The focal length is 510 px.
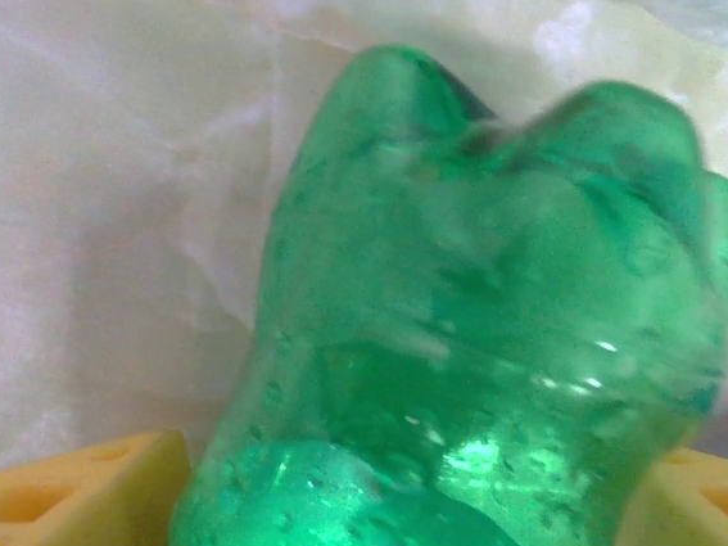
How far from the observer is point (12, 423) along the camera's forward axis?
0.096 metres

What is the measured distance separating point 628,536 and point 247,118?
0.092m

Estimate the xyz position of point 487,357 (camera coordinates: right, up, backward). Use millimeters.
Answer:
(16, -11, -67)

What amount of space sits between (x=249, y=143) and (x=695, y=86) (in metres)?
0.092

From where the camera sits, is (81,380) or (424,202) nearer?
(424,202)

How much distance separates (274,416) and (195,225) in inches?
1.67

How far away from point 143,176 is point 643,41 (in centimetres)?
10.2

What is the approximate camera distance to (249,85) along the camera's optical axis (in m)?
0.092

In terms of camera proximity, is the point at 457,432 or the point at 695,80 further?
the point at 695,80

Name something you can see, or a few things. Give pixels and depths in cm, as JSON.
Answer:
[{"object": "small translucent green plastic bottle", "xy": [482, 332], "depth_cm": 6.8}]

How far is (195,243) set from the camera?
9.5cm

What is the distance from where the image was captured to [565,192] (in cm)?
7.8

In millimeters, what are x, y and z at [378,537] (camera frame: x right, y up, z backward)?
(2, -33, -63)

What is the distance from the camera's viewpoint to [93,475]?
75mm

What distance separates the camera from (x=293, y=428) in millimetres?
68

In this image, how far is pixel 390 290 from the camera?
7.1 cm

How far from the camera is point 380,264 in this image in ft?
0.239
